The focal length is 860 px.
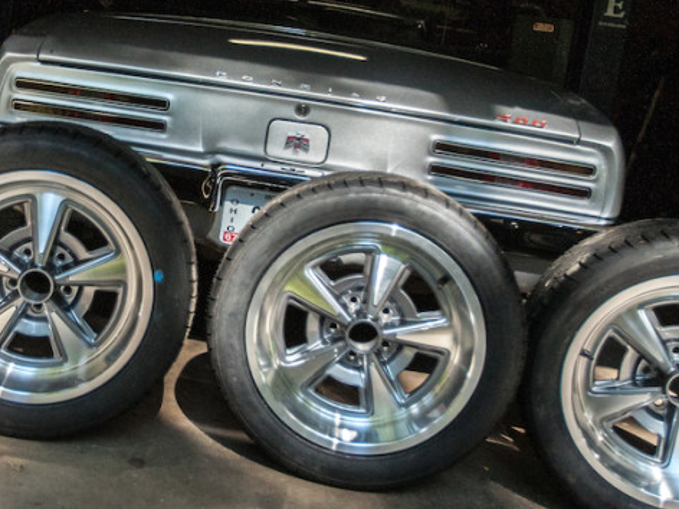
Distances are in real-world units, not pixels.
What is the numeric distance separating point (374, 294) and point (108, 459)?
0.96 meters

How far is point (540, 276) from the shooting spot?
309cm

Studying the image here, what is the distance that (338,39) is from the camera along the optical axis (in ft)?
12.5

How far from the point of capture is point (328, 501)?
268 cm

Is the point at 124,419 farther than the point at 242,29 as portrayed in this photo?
No

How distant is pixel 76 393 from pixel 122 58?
1.20 meters

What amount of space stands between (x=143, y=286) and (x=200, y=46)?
101 centimetres

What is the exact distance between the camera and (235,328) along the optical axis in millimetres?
2593

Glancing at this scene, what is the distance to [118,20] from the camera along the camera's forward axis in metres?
3.44

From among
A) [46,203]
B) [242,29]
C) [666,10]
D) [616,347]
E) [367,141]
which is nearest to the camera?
[46,203]

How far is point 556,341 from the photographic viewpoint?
273 centimetres

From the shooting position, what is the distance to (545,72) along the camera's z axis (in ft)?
25.7

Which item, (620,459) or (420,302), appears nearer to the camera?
(620,459)

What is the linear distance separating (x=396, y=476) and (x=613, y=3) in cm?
336

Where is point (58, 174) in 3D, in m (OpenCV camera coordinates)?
(-0.85, -0.24, 2.51)

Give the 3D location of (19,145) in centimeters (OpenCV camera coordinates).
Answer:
(-97, -33, 248)

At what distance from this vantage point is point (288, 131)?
119 inches

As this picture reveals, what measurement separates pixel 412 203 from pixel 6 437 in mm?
1433

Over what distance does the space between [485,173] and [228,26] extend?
4.33 feet

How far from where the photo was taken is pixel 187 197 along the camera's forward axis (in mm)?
3283

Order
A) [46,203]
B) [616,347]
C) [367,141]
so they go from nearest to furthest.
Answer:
1. [46,203]
2. [367,141]
3. [616,347]

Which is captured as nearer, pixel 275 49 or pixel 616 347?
pixel 275 49

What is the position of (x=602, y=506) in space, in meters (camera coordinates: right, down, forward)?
(0.76, 0.74, 2.80)
